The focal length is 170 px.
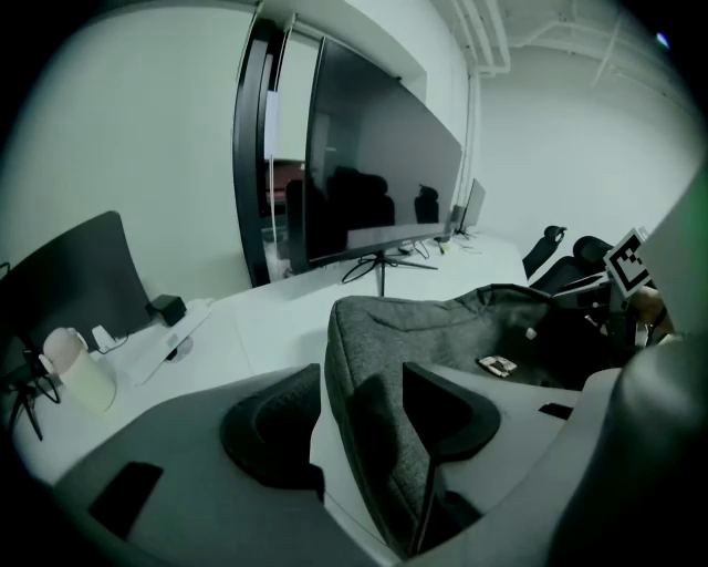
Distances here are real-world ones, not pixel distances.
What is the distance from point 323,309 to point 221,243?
41.8 centimetres

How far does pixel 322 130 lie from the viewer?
7.04 inches

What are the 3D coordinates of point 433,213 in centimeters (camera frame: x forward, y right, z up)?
(50.7, 25.5, 23.6)

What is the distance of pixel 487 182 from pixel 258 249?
2.320 metres

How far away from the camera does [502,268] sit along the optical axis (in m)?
0.669

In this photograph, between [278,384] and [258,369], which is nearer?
[278,384]

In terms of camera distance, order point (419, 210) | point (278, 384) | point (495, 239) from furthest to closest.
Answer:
point (495, 239) → point (419, 210) → point (278, 384)

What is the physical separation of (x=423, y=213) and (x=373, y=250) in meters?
0.224

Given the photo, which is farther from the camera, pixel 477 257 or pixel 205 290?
pixel 477 257

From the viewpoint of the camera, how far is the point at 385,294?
40.7 centimetres

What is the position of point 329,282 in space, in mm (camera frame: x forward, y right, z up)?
(437, -72, 2)

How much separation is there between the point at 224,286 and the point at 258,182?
0.394 metres

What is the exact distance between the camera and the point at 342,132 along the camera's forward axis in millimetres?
197

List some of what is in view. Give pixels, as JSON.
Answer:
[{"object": "backpack", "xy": [386, 353]}]

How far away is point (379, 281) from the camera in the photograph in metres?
0.459

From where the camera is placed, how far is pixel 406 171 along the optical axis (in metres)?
0.328

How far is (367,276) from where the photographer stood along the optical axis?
1.580 ft

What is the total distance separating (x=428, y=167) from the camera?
37.7 centimetres
